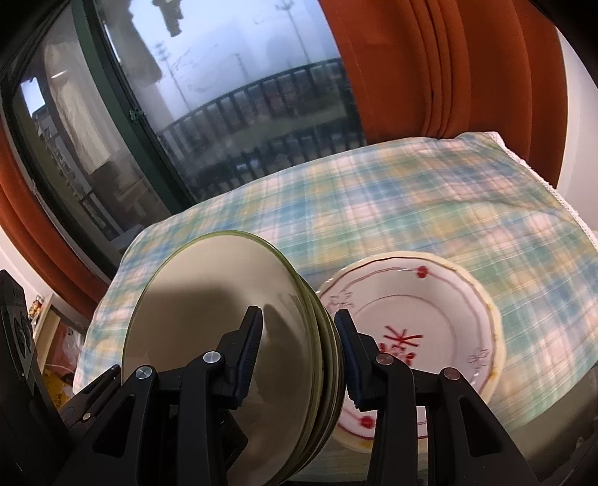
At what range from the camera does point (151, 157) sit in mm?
624

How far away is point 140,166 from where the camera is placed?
62.9cm

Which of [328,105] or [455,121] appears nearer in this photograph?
[455,121]

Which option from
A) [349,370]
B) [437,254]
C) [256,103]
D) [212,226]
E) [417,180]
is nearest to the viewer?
[349,370]

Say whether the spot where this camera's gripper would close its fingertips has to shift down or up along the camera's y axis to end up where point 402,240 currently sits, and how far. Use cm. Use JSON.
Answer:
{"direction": "up", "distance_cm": 5.9}

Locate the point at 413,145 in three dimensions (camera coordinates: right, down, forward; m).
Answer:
(0.282, -0.268, 0.461)

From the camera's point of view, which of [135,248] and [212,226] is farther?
[135,248]

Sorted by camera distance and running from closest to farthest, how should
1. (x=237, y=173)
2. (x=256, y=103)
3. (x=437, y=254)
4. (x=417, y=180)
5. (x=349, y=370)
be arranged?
(x=349, y=370)
(x=437, y=254)
(x=417, y=180)
(x=256, y=103)
(x=237, y=173)

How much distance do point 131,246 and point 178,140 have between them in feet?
1.306

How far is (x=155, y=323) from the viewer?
12.1 cm

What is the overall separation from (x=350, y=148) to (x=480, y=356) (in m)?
0.720

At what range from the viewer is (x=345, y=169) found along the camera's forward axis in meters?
0.486

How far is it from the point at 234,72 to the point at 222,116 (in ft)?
0.509

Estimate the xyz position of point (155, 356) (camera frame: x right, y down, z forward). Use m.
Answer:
(-0.090, 0.063, 0.115)

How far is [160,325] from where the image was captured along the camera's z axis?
0.123 m

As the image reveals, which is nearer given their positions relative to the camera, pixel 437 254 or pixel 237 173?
pixel 437 254

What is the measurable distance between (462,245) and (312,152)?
59.1 centimetres

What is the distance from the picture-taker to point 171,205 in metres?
0.761

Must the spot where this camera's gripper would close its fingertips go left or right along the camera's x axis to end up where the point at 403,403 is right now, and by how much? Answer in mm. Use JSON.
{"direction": "right", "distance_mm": 30}

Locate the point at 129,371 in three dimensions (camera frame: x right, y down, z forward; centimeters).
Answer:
(-10.1, 7.0, 9.9)

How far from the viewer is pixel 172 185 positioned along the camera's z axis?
72.4cm

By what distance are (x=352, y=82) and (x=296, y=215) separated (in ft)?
1.203

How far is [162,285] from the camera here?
0.124 m

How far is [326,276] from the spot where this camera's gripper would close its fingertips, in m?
0.182

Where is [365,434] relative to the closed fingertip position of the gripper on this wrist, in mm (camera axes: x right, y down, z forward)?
(51, 101, 3)

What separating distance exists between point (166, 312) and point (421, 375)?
140 millimetres

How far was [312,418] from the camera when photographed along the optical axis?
6.1 cm
